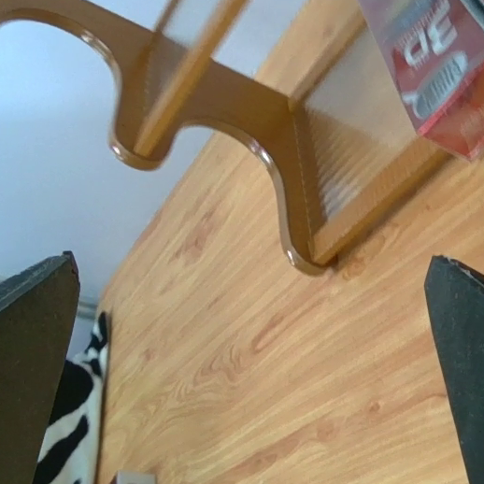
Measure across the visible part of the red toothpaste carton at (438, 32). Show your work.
True span ≈ 5.6 cm
Endpoints: (391, 75), (474, 1)
Apparent span = √((474 − 391)² + (75 − 1)²) = 111 px
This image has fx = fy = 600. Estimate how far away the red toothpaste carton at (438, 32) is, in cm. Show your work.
Depth = focal length × true span ÷ apparent span = 600 × 5.6 ÷ 111 = 30.3 cm
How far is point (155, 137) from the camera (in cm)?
37.8
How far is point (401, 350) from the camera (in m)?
0.347
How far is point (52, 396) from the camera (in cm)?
13.5
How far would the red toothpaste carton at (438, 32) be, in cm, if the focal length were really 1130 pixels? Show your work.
Depth = focal length × true span ÷ apparent span = 1130 × 5.6 ÷ 111 = 57.0 cm
